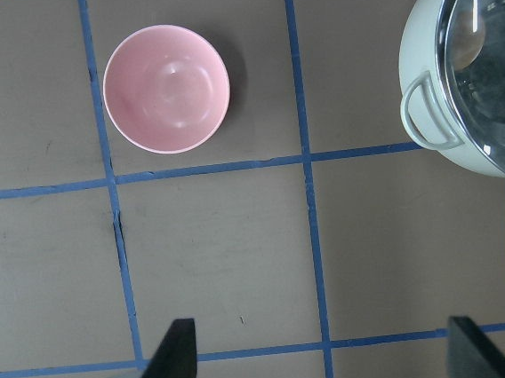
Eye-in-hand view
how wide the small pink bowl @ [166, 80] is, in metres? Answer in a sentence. The width across the small pink bowl @ [166, 80] works out to 0.133 m.
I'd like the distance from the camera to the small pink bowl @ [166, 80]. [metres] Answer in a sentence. Relative to the camera, the small pink bowl @ [166, 80] sits at a depth of 0.479 m.
